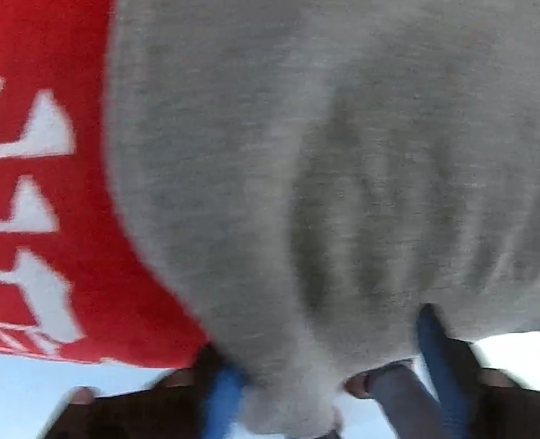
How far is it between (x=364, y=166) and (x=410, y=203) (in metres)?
0.023

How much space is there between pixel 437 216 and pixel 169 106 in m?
0.103

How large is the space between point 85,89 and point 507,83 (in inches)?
6.29

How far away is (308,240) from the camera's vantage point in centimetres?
11.5

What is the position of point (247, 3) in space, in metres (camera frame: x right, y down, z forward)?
(-0.010, -0.066, 0.093)

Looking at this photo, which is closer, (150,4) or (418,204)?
(150,4)

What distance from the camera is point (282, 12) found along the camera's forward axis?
9.4 centimetres

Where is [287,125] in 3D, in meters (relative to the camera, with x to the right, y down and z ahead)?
(0.005, -0.028, 0.103)

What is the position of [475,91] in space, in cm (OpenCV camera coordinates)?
(7.8, -5.1, 11.1)

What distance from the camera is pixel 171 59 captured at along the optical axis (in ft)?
0.316

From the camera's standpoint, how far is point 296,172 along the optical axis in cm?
10.9

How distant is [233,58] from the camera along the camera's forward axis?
96mm

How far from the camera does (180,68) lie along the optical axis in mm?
97

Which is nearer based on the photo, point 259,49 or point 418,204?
point 259,49

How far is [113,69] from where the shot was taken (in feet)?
0.319

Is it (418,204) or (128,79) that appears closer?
(128,79)

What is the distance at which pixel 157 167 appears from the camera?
0.105 metres

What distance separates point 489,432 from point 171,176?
0.115m

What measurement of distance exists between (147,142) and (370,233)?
0.081 m

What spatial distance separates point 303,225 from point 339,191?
0.054 ft

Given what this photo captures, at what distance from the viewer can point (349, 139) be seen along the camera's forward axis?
11.0 cm
